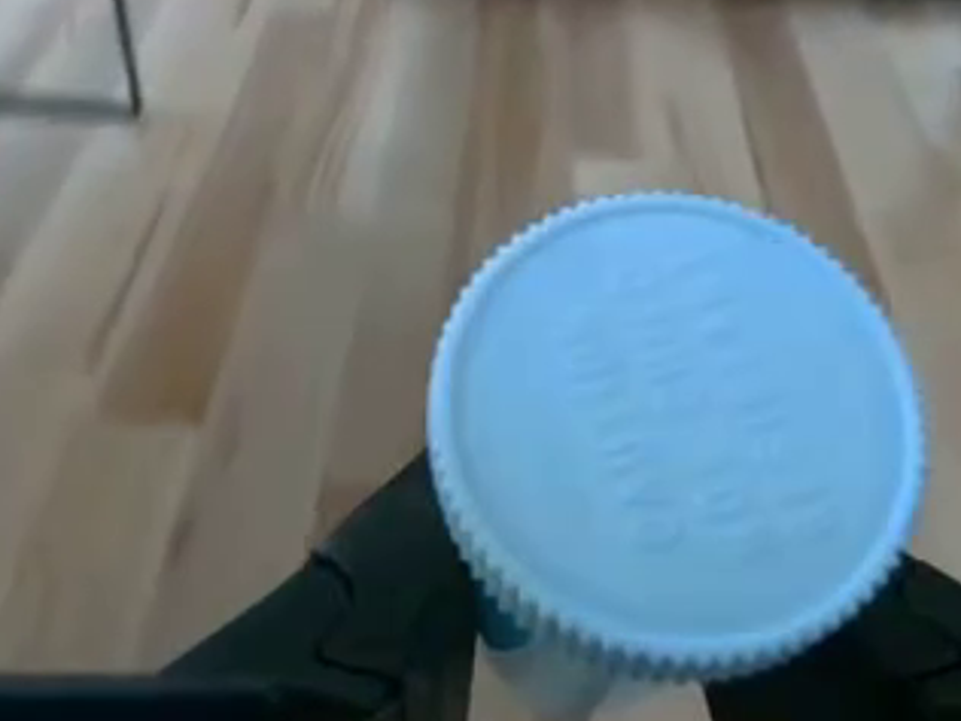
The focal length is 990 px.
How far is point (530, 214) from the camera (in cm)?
43.3
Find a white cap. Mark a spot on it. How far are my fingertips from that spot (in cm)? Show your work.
Where the fingertips would meet: pixel (596, 485), depth ≈ 11.0 cm
White cap: pixel (676, 436), depth ≈ 6.6 cm
Forward = object depth − fingertip depth = 6.6 − 11.0 = -4.4 cm
Right of the fingertips ≈ 0.1 cm
Down from the fingertips ≈ -1.1 cm
Total distance = √(forward² + right² + down²) = √((-4.4)² + 0.1² + (-1.1)²) = 4.5 cm
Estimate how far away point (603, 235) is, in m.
0.072
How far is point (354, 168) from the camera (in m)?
0.446
